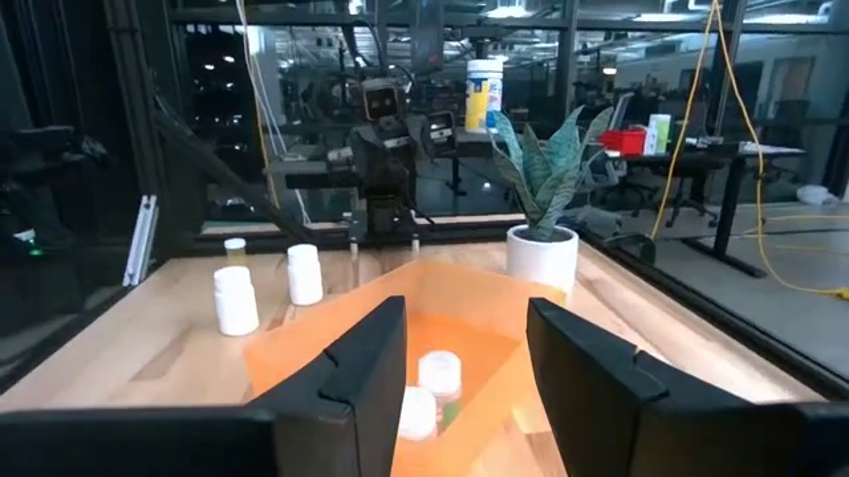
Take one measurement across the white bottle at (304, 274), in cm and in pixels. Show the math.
True size: about 3.9 cm
Edge pixels: (288, 276), (319, 273)
Size in the image = sqrt((319 - 288)^2 + (276 - 273)^2) = 31 px
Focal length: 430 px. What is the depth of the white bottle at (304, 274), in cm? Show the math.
Depth = focal length * true size / size in the image = 430 * 3.9 / 31 = 54.1 cm
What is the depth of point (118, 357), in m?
0.431
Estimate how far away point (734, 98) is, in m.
3.382
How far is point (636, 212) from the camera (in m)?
3.471
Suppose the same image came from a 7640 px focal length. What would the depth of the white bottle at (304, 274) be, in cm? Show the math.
Depth = focal length * true size / size in the image = 7640 * 3.9 / 31 = 961.2 cm
